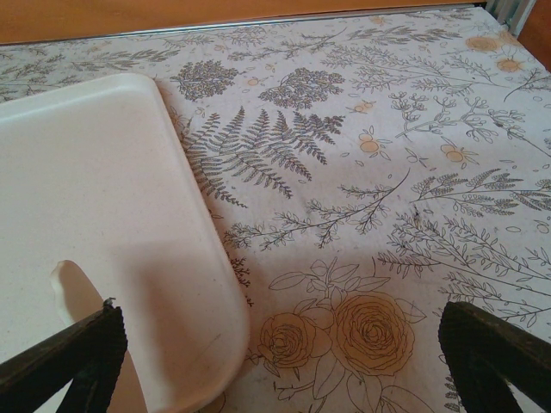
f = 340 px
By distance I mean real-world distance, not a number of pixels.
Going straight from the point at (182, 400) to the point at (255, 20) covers thirty-seven centimetres.
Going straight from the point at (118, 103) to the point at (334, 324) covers twenty-four centimetres.
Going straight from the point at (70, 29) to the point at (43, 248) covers thirty-two centimetres.
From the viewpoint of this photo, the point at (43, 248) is nineteen centimetres away.
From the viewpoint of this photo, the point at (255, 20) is thirty-seven centimetres away.
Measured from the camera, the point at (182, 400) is fourteen centimetres away.
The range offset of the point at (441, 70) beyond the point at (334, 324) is thirteen centimetres.
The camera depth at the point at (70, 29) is thirty-eight centimetres.
